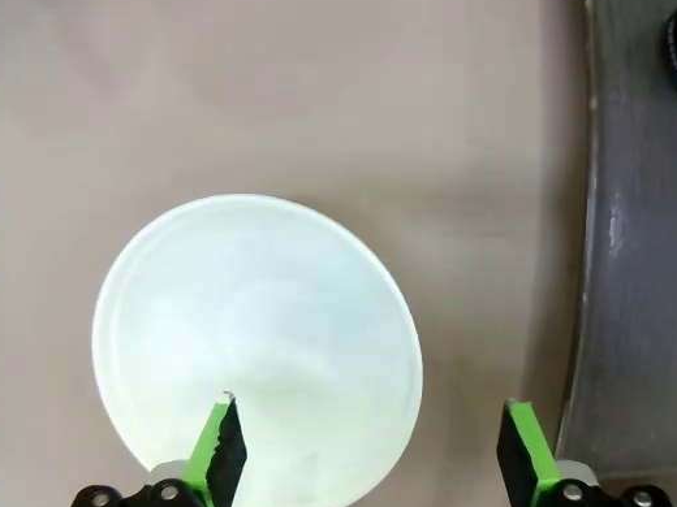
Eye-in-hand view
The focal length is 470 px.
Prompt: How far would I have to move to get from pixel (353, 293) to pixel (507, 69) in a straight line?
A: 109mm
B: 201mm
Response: A: 109mm

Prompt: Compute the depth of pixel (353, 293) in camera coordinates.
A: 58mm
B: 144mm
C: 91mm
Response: B: 144mm

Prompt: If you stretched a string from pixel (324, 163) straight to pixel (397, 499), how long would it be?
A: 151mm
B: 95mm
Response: A: 151mm

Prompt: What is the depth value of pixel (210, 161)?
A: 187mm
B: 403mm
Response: A: 187mm

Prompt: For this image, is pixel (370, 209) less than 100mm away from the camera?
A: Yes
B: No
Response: B: No

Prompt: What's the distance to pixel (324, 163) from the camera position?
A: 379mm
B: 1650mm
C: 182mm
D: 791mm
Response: C: 182mm

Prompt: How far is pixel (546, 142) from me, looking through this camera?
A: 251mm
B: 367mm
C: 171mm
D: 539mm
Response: C: 171mm

